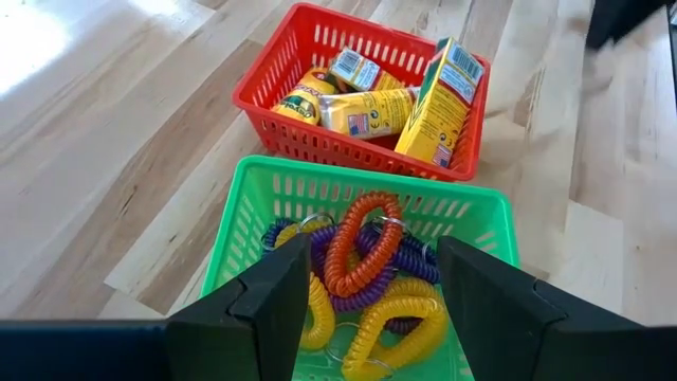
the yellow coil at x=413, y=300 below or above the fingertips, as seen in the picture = below
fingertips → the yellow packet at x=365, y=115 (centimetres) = 13.4
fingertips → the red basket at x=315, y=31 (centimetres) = 21.8
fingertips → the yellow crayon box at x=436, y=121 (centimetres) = 14.2
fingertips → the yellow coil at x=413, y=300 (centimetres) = 8.1
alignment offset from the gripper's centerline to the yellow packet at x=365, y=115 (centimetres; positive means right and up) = [0.5, 2.6]
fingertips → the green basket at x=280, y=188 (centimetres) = 10.7
